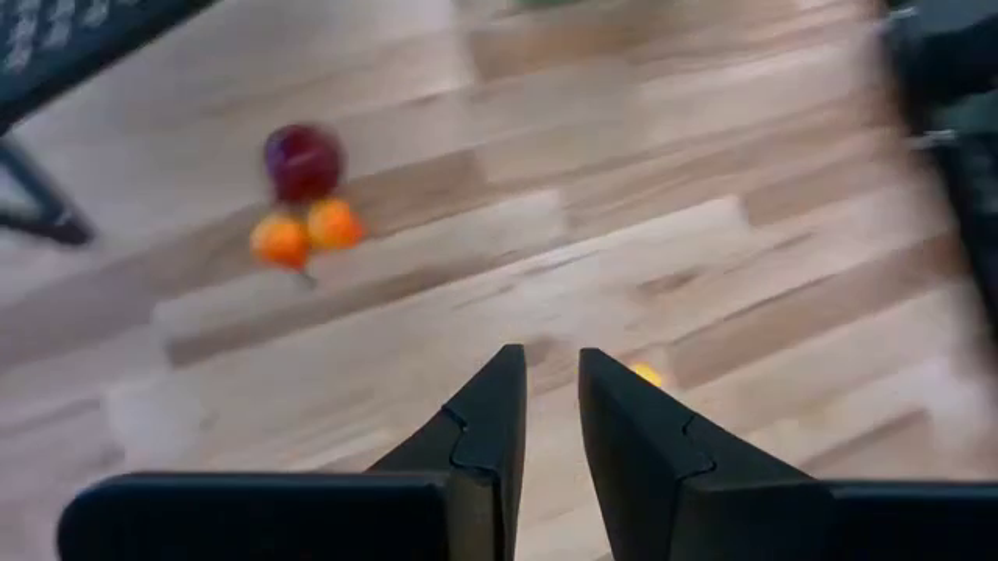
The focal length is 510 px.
(1) Find: distance between gripper tips and the dark red fruit at pixel (303, 153).
Solution: 25.0 centimetres in a straight line.
(2) Is the small orange fruit at pixel (334, 225) sitting left or right of the fingertips?
Solution: My answer: left.
(3) Determine the axial distance between the fingertips and the small orange fruit at pixel (334, 225).
Solution: Roughly 21.6 centimetres.
